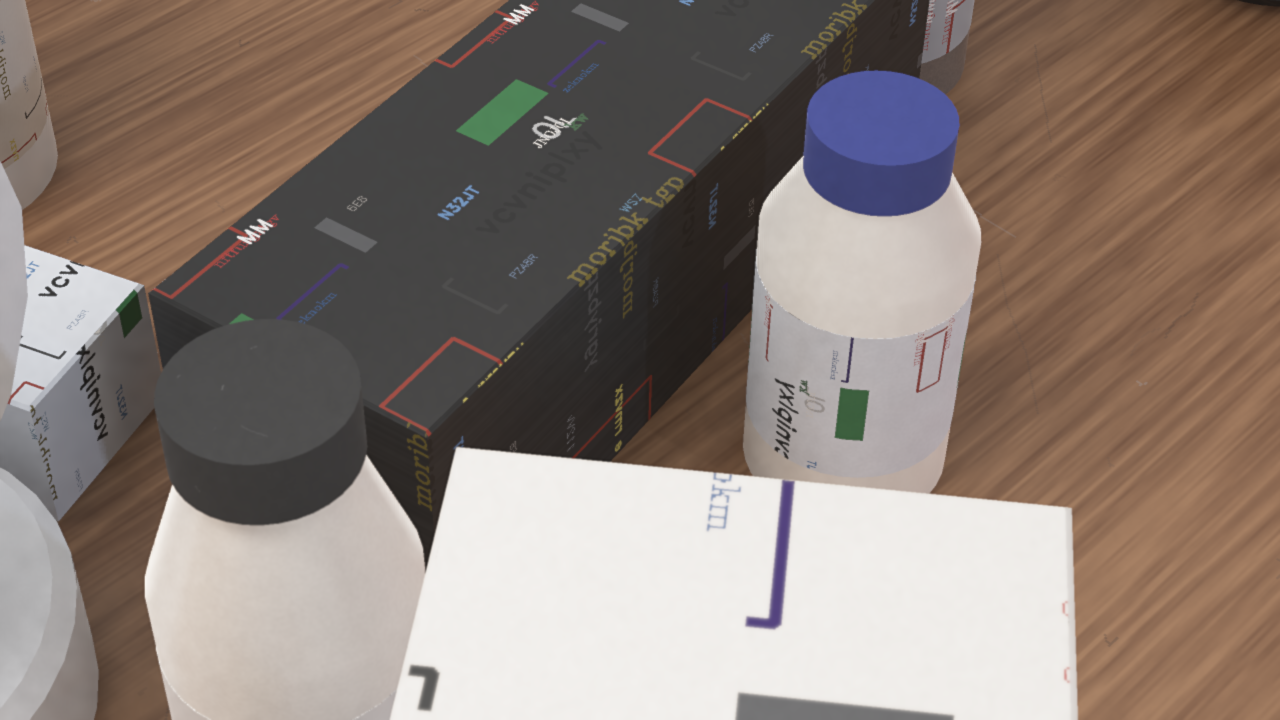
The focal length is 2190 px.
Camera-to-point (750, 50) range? 50.1 cm
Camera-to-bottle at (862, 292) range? 43.7 cm
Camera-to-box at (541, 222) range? 45.7 cm
